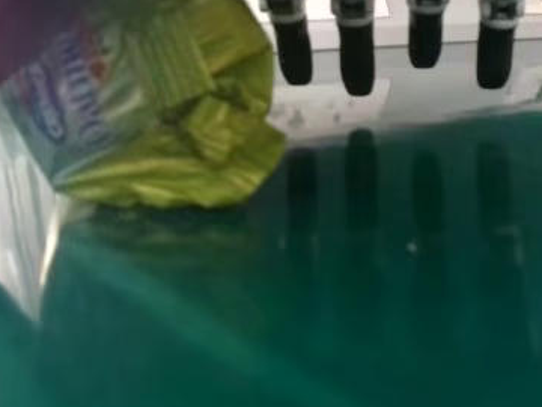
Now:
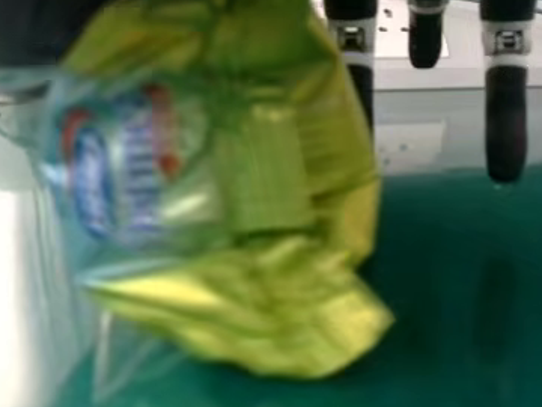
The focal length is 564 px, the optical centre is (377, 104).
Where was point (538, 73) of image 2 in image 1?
[474, 29]
